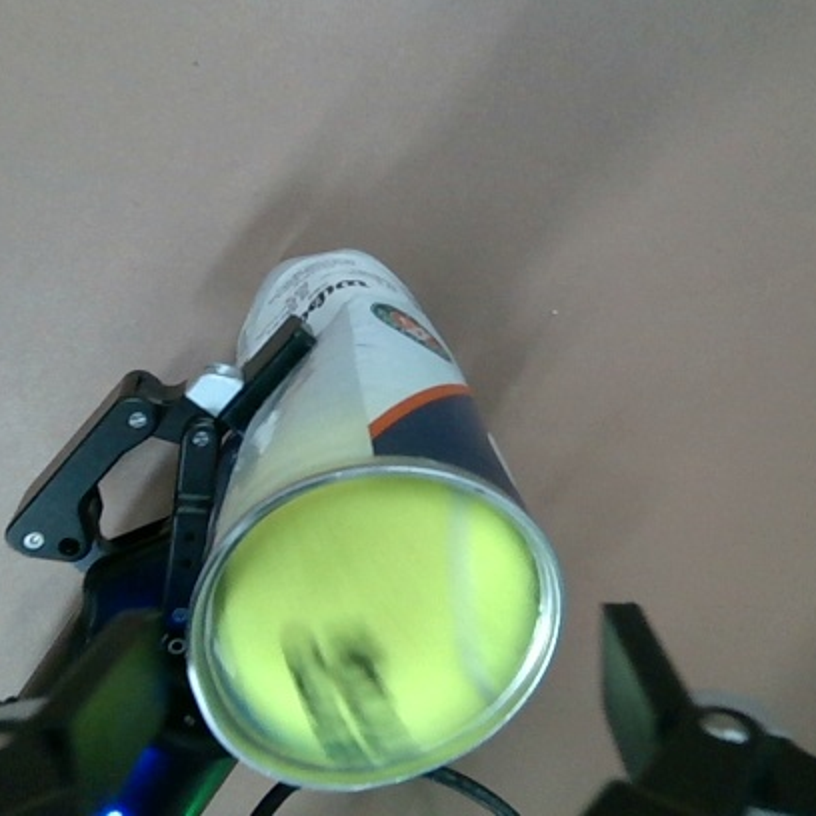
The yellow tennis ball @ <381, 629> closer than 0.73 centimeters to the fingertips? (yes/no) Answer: No
